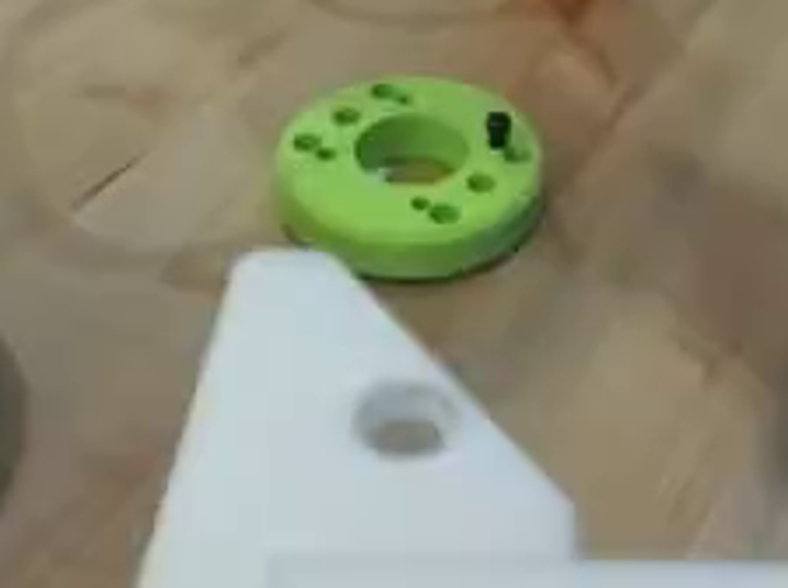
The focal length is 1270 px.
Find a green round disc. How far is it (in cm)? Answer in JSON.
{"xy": [408, 155], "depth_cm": 44.2}
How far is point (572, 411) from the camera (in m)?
0.364
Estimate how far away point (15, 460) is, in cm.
33.9
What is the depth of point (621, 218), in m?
0.432
